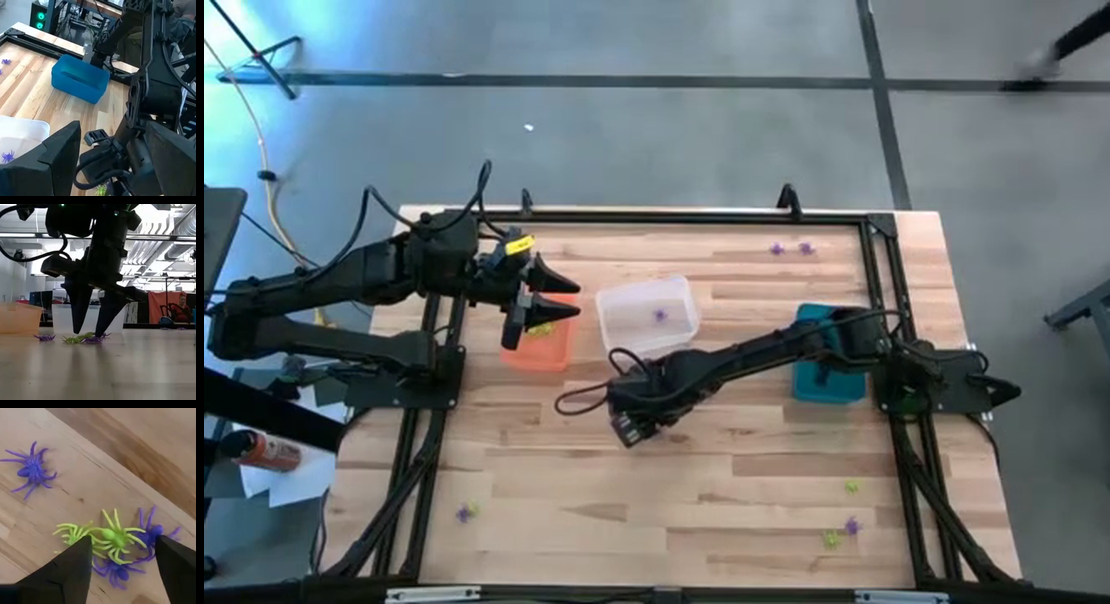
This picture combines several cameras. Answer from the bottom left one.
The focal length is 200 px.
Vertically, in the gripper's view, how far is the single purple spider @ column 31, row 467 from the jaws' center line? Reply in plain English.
It's 1.5 in up.
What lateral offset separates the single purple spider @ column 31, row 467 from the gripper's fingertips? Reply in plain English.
Estimate: 2.2 in to the left.
